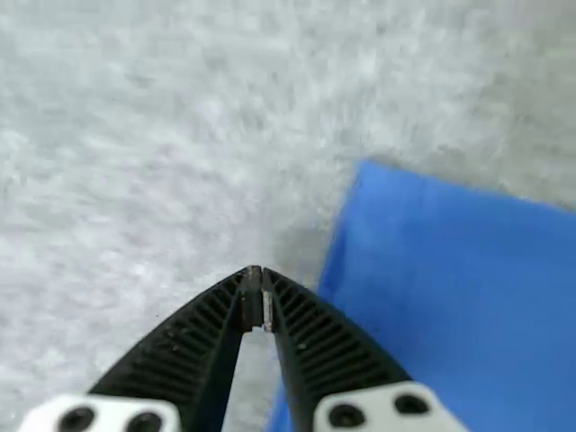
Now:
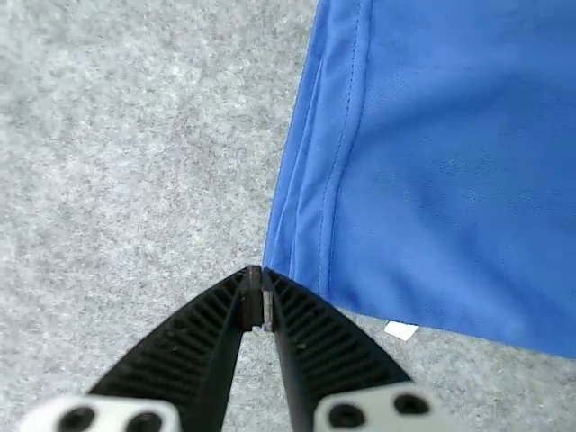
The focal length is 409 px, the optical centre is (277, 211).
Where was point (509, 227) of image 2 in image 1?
out of view
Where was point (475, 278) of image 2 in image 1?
out of view
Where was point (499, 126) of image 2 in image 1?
out of view
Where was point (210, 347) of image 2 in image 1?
on the gripper
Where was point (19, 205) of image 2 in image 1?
out of view
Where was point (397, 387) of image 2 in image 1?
on the gripper
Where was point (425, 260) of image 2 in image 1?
out of view
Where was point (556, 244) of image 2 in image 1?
out of view
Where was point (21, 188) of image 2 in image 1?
out of view
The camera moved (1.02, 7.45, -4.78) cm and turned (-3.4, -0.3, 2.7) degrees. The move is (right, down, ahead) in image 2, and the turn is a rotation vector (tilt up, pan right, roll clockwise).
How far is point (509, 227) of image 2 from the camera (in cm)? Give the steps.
Match in image 1: out of view, so can't triangulate
Estimated depth ~ 18.6 cm
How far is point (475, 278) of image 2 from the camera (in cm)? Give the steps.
Match in image 1: out of view, so can't triangulate
Estimated depth ~ 19.1 cm
